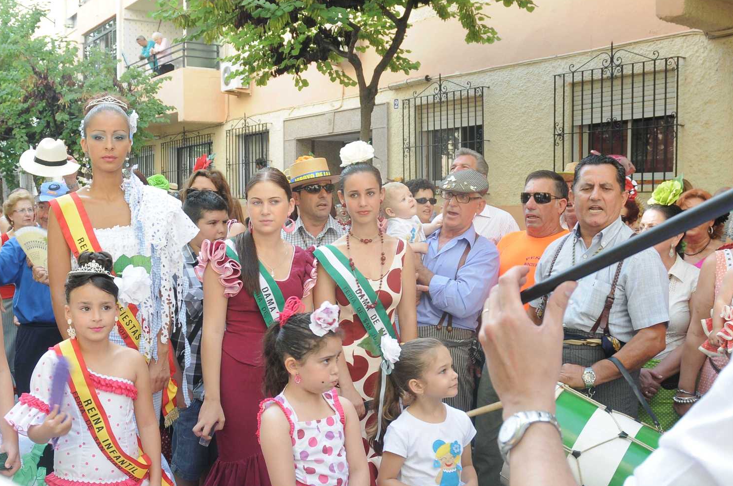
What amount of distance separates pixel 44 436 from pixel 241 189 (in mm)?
15016

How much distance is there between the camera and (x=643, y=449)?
3.06 meters

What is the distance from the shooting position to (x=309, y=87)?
51.0 ft

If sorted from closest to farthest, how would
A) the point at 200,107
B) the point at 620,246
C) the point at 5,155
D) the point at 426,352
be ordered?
the point at 620,246
the point at 426,352
the point at 5,155
the point at 200,107

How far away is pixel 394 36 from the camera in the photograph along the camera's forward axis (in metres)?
10.7

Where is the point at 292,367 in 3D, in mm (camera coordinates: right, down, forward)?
(-333, 563, 3569)

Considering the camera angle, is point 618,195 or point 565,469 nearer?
point 565,469

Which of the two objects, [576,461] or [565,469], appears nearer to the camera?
[565,469]

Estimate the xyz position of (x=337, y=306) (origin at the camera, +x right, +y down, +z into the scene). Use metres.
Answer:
(-0.14, 0.32, 3.99)

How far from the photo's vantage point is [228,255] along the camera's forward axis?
13.4 ft

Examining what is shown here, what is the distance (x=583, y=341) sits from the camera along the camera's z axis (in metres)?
4.19

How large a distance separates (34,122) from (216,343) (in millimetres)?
10056

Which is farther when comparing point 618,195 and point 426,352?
point 618,195

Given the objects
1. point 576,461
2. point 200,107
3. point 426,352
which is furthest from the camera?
point 200,107

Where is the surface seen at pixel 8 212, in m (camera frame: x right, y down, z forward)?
(-3.57, -0.31, 7.74)

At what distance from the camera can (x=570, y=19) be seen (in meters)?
11.3

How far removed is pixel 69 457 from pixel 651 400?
3096 millimetres

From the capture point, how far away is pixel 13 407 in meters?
3.39

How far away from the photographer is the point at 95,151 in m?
4.11

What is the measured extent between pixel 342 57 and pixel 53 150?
4.58m

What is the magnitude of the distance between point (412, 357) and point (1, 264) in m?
3.26

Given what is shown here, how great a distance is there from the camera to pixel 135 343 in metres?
4.06

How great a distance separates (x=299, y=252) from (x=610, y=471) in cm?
203
